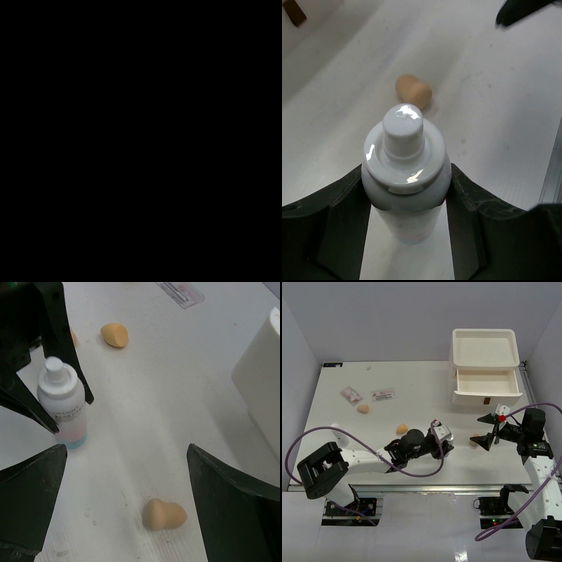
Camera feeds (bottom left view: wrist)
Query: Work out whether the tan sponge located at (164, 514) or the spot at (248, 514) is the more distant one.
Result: The tan sponge located at (164, 514).
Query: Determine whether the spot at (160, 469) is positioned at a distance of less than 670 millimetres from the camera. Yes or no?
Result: Yes.
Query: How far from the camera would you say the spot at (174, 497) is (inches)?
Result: 12.9 inches.
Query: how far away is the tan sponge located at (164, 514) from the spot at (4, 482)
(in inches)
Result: 9.3 inches.
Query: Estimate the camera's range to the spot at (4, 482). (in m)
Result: 0.082 metres.
